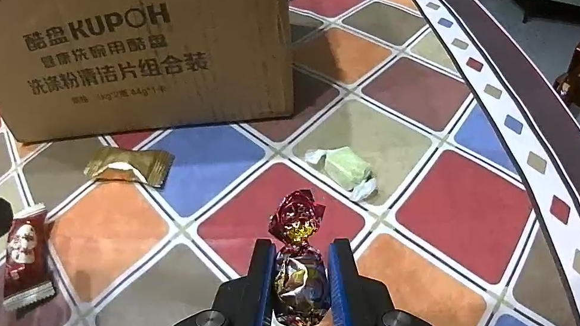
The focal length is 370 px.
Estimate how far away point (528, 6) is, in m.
1.815
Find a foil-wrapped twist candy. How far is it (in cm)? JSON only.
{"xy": [300, 286], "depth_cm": 10.0}
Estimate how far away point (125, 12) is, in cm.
17.3
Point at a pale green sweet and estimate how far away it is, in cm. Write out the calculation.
Pixel: (344, 167)
Endpoints: (333, 181), (355, 153)
Size in pixels = √((355 - 333)² + (181 - 153)²) = 36 px
True size ≈ 2.0 cm
Distance from the camera = focal length × true size / size in pixels = 370 × 2.0 / 36 = 20.6 cm
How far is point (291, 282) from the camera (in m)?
0.101
